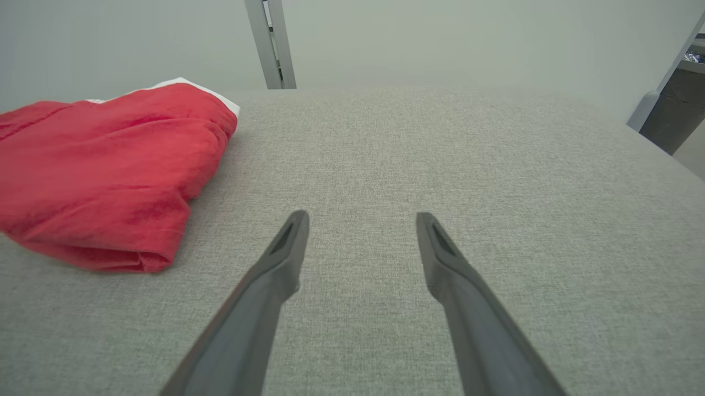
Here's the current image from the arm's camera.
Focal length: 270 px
Would the spot at (x=327, y=335) be farther from the viewpoint than the spot at (x=258, y=301)? (Y/N)
Y
which one closer to camera, the spot at (x=350, y=320) or the spot at (x=520, y=249)?
the spot at (x=350, y=320)
Does the spot at (x=283, y=175) lie beyond 20 in of the camera? (Y/N)
N
Between the spot at (x=520, y=249) and the spot at (x=67, y=221), how far is it?
10.6 in
When you look at this photo, can you tell me which of the two, the spot at (x=67, y=221) or the spot at (x=582, y=259), is positioned farther away from the camera that took it?
the spot at (x=582, y=259)
